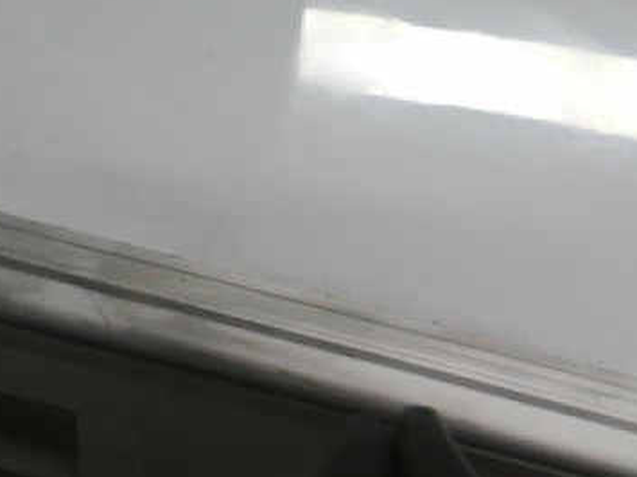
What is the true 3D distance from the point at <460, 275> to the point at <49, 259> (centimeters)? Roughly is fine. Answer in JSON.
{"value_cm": 9}
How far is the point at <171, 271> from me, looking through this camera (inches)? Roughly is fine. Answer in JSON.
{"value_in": 8}
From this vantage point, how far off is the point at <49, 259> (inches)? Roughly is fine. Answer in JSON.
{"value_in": 8}
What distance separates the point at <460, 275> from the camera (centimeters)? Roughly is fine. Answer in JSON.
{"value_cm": 19}
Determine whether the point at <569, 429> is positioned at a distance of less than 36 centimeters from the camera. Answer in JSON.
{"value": true}
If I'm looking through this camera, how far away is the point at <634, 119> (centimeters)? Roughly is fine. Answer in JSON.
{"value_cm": 20}
